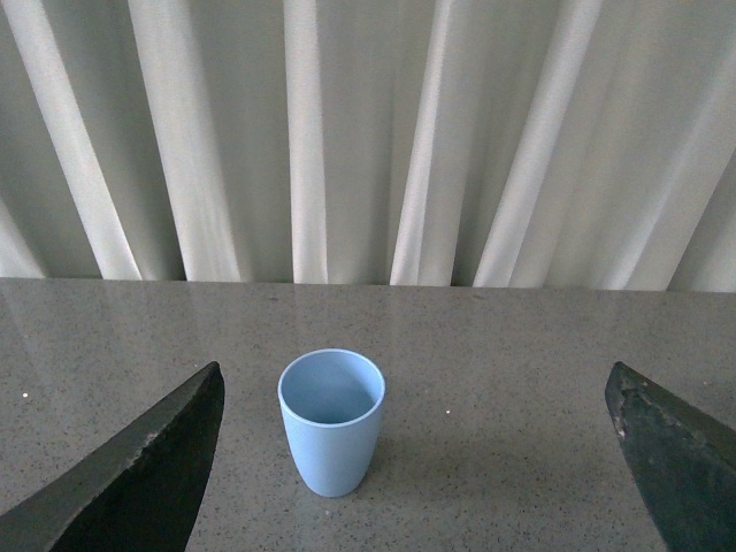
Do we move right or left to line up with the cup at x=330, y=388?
left
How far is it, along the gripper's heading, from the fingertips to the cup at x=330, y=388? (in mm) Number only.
215
